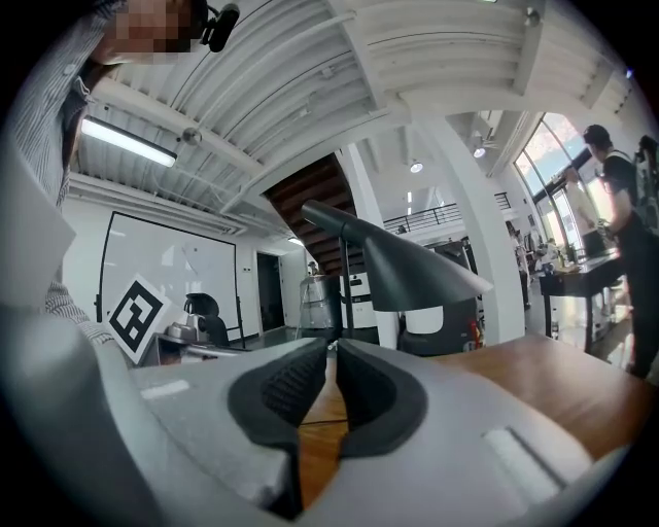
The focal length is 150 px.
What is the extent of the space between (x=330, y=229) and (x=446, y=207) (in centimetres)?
774.2

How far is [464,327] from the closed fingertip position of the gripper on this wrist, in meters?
1.564

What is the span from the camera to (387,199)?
660.8 centimetres

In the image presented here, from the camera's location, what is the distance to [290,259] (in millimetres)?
4050

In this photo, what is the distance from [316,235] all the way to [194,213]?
7.153ft

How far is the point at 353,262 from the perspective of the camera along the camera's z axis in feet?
9.985

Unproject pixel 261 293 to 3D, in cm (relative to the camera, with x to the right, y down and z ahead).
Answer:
(-166.9, 75.2, 353.6)

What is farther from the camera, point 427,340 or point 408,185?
point 408,185

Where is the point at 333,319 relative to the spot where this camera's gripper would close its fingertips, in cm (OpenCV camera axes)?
(5.2, 83.4, 223.6)

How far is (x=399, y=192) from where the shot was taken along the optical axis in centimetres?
628.4

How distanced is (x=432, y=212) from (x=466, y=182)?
664.7 cm

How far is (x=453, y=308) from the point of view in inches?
43.69

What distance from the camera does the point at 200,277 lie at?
1.144 meters

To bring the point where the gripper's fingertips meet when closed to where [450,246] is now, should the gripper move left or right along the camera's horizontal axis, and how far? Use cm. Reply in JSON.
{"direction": "right", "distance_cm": 107.7}

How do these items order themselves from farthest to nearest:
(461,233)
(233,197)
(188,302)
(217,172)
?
(461,233)
(233,197)
(217,172)
(188,302)

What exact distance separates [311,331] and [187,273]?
76.02 inches

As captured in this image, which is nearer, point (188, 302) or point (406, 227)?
point (188, 302)

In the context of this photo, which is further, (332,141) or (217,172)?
(217,172)

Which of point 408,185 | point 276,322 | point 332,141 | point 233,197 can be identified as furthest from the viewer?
point 408,185

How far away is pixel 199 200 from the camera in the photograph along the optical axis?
216.9 centimetres

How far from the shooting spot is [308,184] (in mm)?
2164

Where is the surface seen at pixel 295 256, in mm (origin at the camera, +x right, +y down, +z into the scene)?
(-921, -156, 4005)

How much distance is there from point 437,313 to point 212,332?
5.506ft

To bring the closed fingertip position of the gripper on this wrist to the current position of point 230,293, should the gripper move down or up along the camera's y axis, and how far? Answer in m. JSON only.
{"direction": "down", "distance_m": 0.262}

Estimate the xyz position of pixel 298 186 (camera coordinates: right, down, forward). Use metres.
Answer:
(-0.481, -1.138, 2.170)

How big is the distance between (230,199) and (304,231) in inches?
57.39

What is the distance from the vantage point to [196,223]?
2.267m
